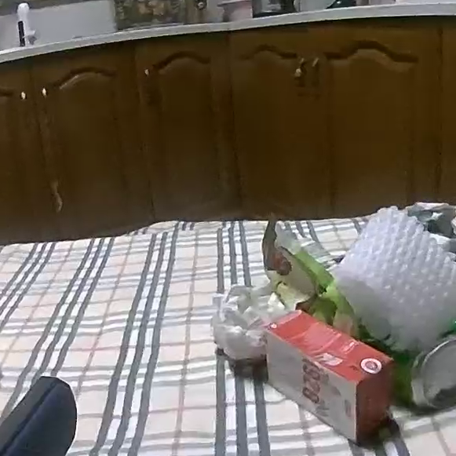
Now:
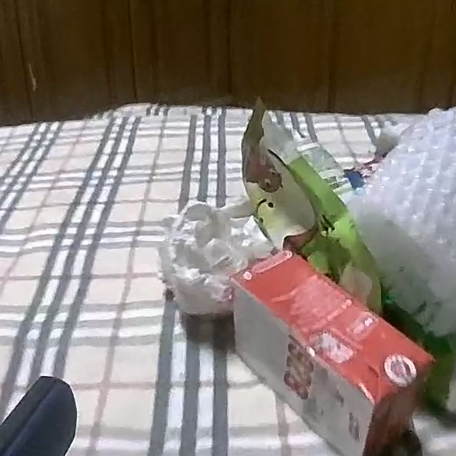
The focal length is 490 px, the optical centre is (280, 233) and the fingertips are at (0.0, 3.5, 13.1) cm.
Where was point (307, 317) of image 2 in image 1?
[313, 346]
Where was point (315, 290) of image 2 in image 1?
[318, 330]
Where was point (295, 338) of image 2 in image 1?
[306, 359]
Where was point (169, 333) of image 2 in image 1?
[222, 374]
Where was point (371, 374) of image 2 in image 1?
[353, 369]
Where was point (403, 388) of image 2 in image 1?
[373, 376]
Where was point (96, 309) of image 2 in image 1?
[167, 364]
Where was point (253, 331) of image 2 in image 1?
[280, 366]
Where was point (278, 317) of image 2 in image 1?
[295, 348]
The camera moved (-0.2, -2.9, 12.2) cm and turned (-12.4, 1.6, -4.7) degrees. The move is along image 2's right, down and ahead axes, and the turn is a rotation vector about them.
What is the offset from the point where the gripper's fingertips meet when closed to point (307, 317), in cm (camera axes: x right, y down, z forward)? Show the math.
In image 1: (313, 346)
Lens distortion: small
Without the rotation = (313, 346) rotated by (12.4, -1.6, 4.7) degrees = (294, 240)
Shift in y = 240 - 317 = -77 px
Pixels from centre = 240 - 233 = 7 px
Depth = (focal length * move down - pixels from centre * move ahead) / shift = (490 * (-2.9) - 7 * 12.2) / (-77) = (-1421 - 85.4) / (-77) = -1506.4 / (-77) = 19.6 cm
Right of the camera = (x - centre x) * depth / focal length = (307 - 280) * 19.6 / 490 = 1.1 cm
Down from the camera = (y - centre y) * depth / focal length = (317 - 233) * 19.6 / 490 = 3.4 cm
Offset = (right, down, depth) - fingertips = (1.1, 3.4, 19.6) - (0.0, 3.5, 13.1) = (1.1, -0.1, 6.5) cm
Between the fingers? no
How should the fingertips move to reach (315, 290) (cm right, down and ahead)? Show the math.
In image 1: (318, 330)
Lens distortion: small
Without the rotation = (318, 330) rotated by (12.4, -1.6, 4.7) degrees = (300, 225)
Shift in y = 225 - 290 = -65 px
Pixels from centre = 225 - 233 = -8 px
Depth = (focal length * move down - pixels from centre * move ahead) / shift = (490 * (-2.9) - (-8) * 12.2) / (-65) = (-1421 - (-97.6)) / (-65) = -1323.4 / (-65) = 20.4 cm
Right of the camera = (x - centre x) * depth / focal length = (315 - 280) * 20.4 / 490 = 1.5 cm
Down from the camera = (y - centre y) * depth / focal length = (290 - 233) * 20.4 / 490 = 2.4 cm
Offset = (right, down, depth) - fingertips = (1.5, 2.4, 20.4) - (0.0, 3.5, 13.1) = (1.5, -1.1, 7.3) cm
Between the fingers? no
